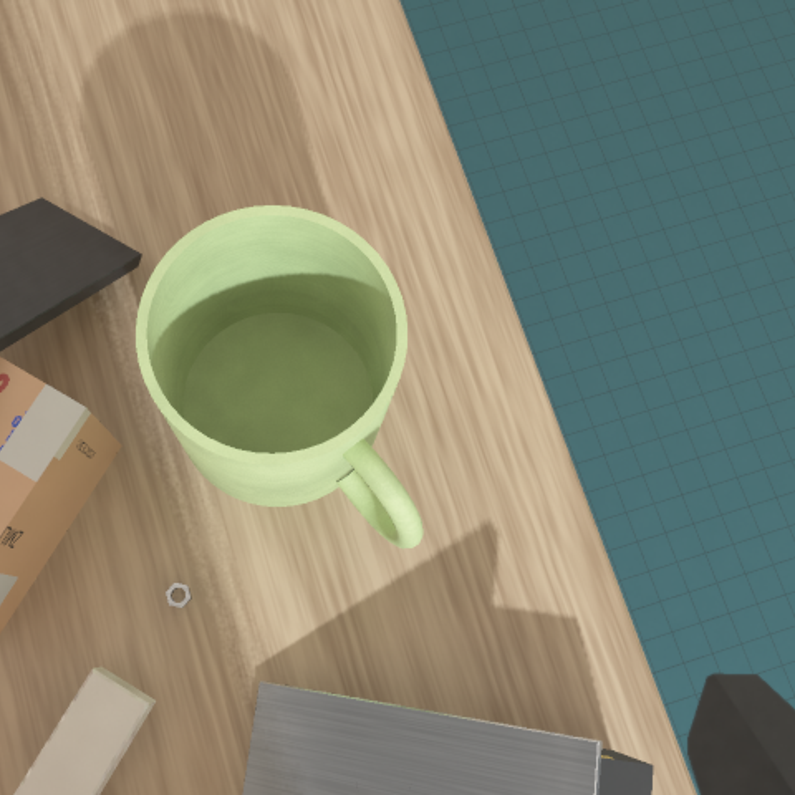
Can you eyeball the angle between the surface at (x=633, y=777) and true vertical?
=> Roughly 90°
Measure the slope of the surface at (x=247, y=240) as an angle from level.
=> Roughly 90°
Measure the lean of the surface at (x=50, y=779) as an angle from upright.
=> Roughly 90°
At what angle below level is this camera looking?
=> Roughly 75°
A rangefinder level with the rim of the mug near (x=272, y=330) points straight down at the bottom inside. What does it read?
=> Roughly 10.6 cm
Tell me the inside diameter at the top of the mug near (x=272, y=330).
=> Roughly 8.6 cm
